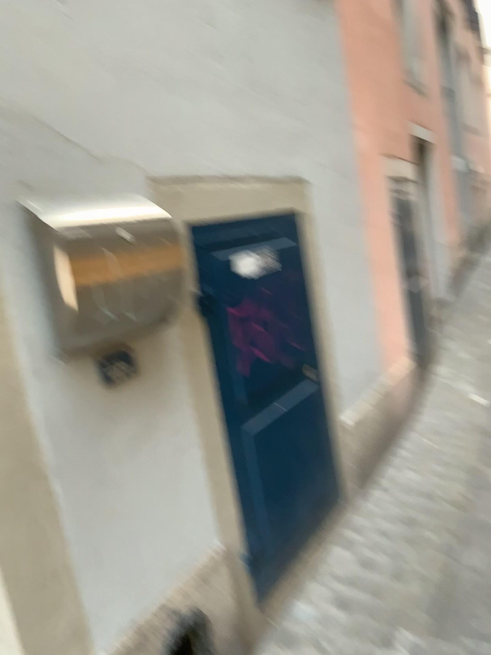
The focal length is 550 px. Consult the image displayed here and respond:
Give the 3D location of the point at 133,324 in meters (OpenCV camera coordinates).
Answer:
(-0.27, 0.00, 1.29)

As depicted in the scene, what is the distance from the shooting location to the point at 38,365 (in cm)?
115

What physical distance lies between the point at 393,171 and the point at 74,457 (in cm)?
259

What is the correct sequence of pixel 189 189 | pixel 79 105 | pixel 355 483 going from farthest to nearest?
1. pixel 355 483
2. pixel 189 189
3. pixel 79 105

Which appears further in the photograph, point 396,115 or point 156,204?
point 396,115

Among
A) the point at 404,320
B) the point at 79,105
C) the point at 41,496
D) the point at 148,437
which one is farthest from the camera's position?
the point at 404,320

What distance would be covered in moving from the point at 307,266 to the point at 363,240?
65 centimetres

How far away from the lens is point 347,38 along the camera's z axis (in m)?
2.65

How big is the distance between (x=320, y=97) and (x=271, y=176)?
2.05 ft

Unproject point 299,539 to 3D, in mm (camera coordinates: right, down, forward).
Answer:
(194, 788, 2018)

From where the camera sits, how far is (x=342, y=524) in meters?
2.32

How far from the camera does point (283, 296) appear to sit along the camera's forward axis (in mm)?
2006

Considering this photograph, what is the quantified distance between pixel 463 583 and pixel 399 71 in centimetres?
294

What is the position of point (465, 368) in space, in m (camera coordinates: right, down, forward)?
(1.61, 0.32, 4.04)

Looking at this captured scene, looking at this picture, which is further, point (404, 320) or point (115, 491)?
point (404, 320)

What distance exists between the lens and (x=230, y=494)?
1692 millimetres

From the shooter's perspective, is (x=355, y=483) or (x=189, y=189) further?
(x=355, y=483)

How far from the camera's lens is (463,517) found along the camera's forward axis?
2.35 meters

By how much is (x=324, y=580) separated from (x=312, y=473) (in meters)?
0.39

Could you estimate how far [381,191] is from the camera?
115 inches

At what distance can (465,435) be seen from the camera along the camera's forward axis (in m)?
3.04

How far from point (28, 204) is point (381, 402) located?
209cm

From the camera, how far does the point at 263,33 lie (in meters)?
2.00
